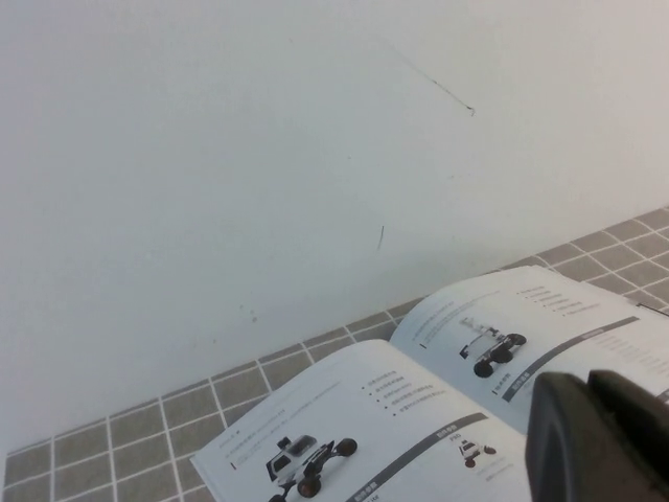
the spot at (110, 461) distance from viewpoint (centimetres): 56
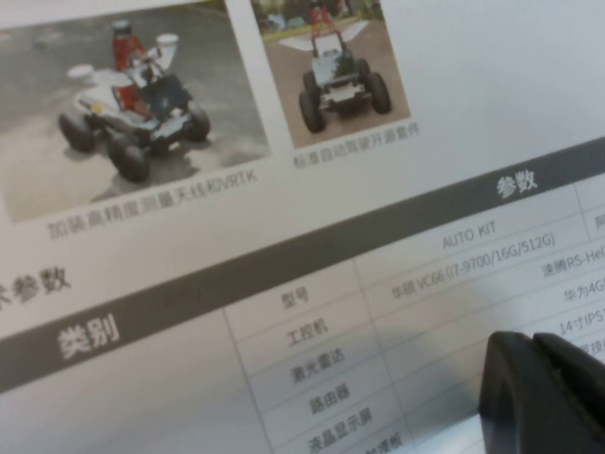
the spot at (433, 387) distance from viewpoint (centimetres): 12
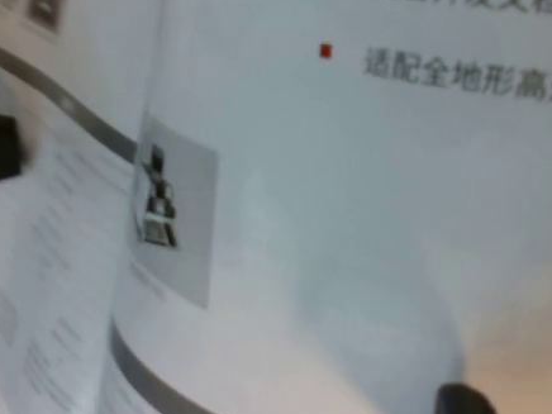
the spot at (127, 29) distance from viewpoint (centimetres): 27
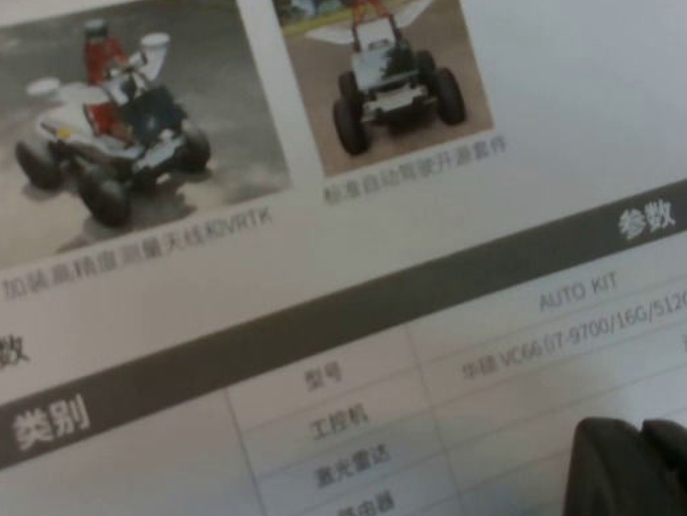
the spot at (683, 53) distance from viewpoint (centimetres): 13
